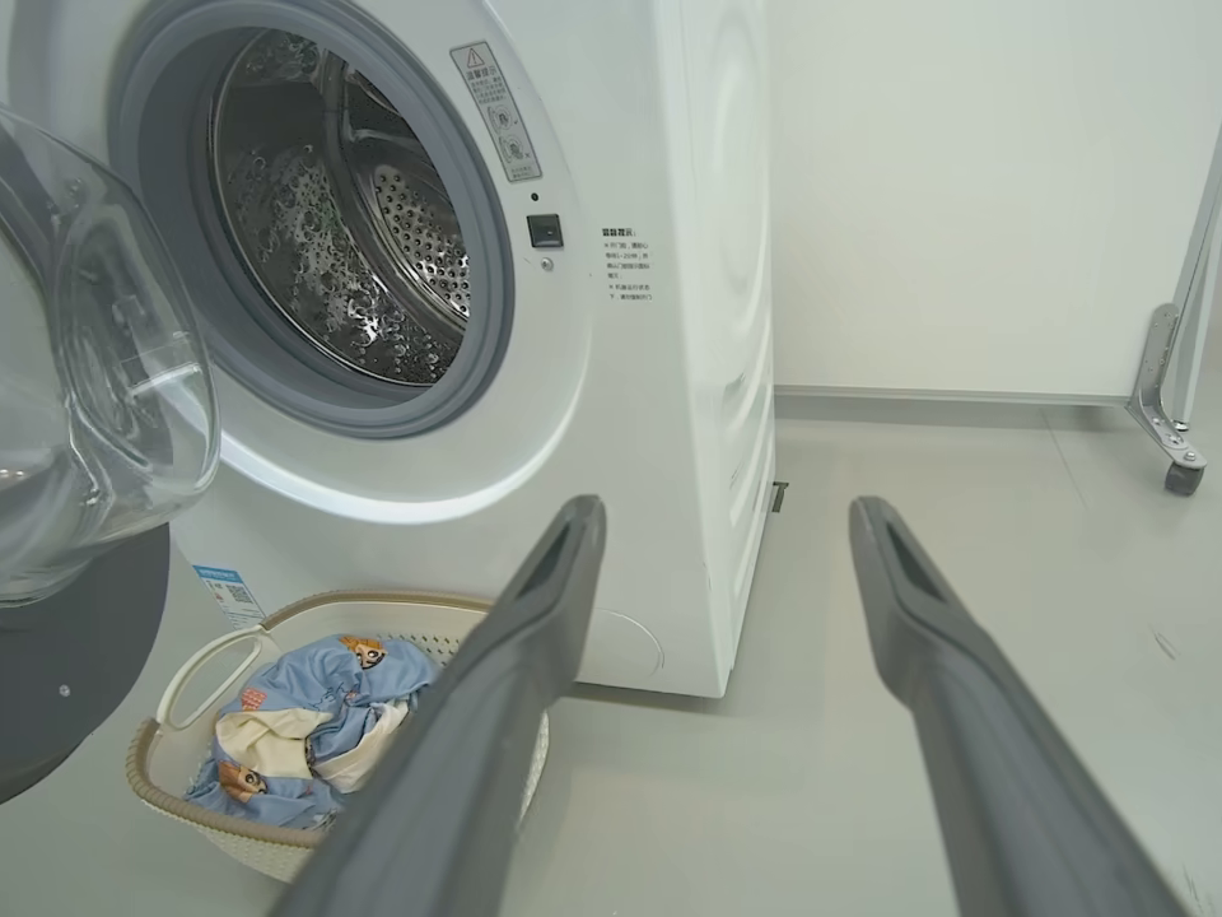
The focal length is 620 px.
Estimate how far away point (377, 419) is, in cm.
52.3
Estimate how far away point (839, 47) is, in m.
0.793
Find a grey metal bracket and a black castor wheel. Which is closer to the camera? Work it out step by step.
Grey metal bracket: at (1146, 409), depth ~ 95.4 cm
Black castor wheel: at (1180, 475), depth ~ 85.9 cm
Depths: 85.9 < 95.4
Answer: black castor wheel
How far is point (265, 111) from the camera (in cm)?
53.5
